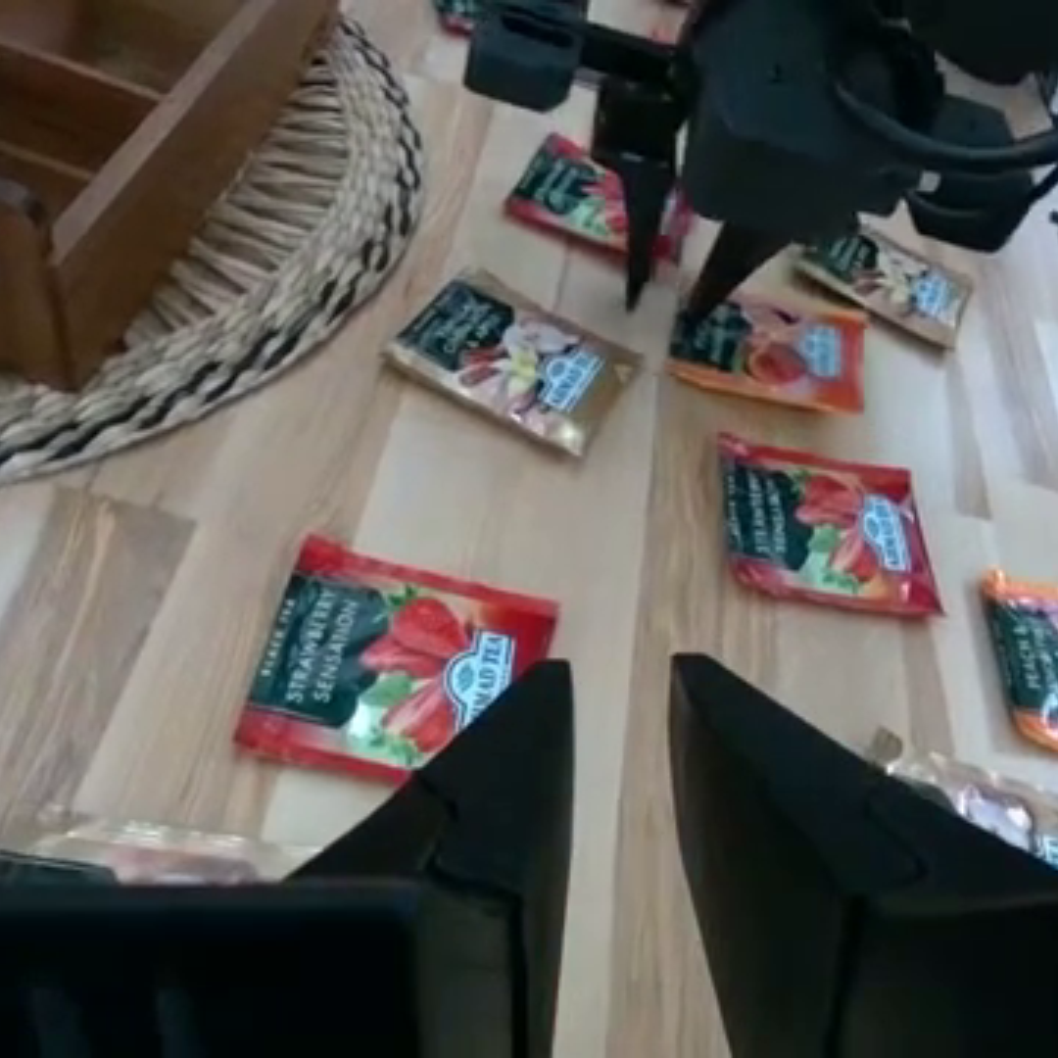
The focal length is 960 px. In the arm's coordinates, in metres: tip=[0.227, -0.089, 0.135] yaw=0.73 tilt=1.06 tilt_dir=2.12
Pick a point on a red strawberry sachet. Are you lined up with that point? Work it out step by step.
Red strawberry sachet: pixel (401, 645)
Spot straight below the gripper: (396, 1002)
Gap right in the picture ≈ -0.009 m
Gap up in the picture ≈ 0.089 m
Picture right, in the arm's axes = (cos(yaw), sin(yaw)) = (cos(0.73), sin(0.73)) = (0.745, 0.667)
Picture up, in the arm's axes = (-sin(yaw), cos(yaw)) = (-0.667, 0.745)
Move = gap right · picture right + gap up · picture up = -0.009 · (0.745, 0.667) + 0.089 · (-0.667, 0.745) = (-0.066, 0.060) m
Goal = tip + move = (0.227, -0.089) + (-0.066, 0.060) = (0.161, -0.029) m
Distance to move = √((-0.066)² + 0.060²) = 0.089 m
Lined up (within 0.02 m)? 0.089 ≥ 0.02, so no
